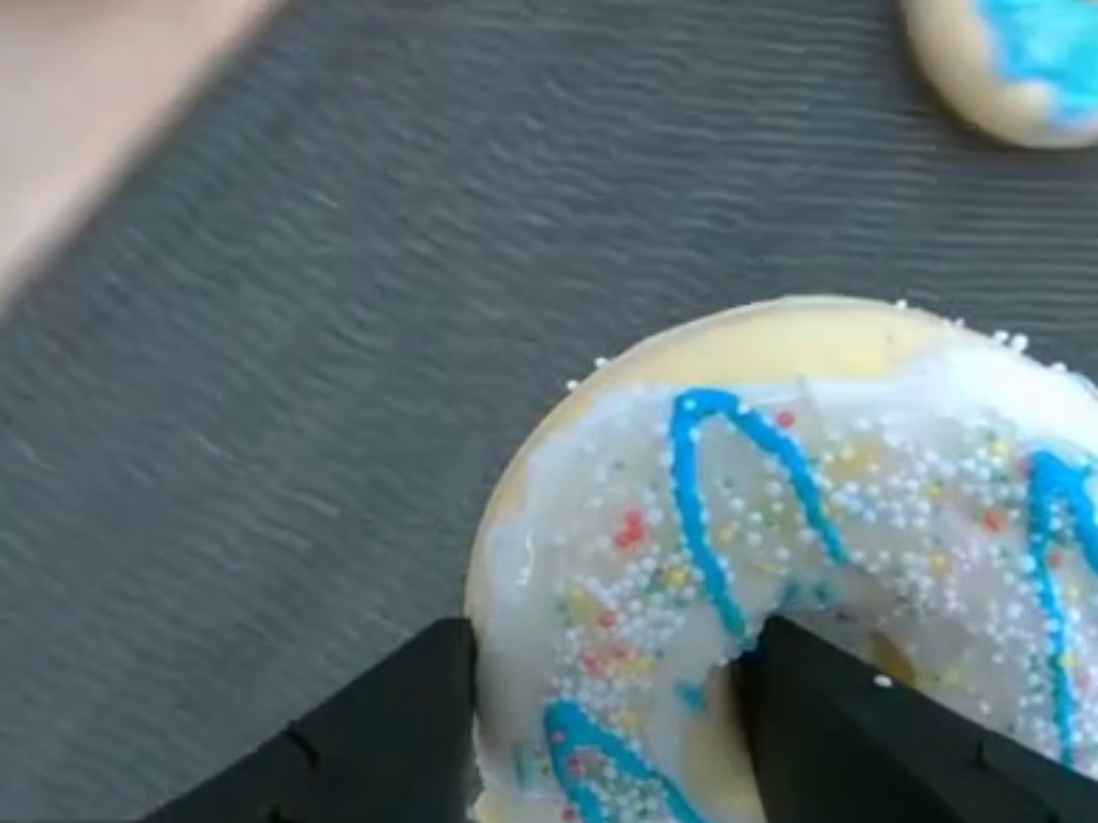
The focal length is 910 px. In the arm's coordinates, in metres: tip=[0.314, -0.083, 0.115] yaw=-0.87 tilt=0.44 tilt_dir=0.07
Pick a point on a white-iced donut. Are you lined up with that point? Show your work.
White-iced donut: at (861, 622)
Going straight down, the gripper lands at: (616, 664)
Error right in the picture ≈ 0.019 m
Error up in the picture ≈ 0.007 m
Picture right, in the arm's axes = (cos(yaw), sin(yaw)) = (cos(-0.87), sin(-0.87)) = (0.645, -0.764)
Picture up, in the arm's axes = (-sin(yaw), cos(yaw)) = (0.764, 0.645)
Move = error right · picture right + error up · picture up = 0.019 · (0.645, -0.764) + 0.007 · (0.764, 0.645) = (0.018, -0.010) m
Target = tip + move = (0.314, -0.083) + (0.018, -0.010) = (0.332, -0.093) m
Length of the move = √(0.018² + (-0.010)²) = 0.021 m
Lined up (within 0.02 m)? 0.021 ≥ 0.02, so no
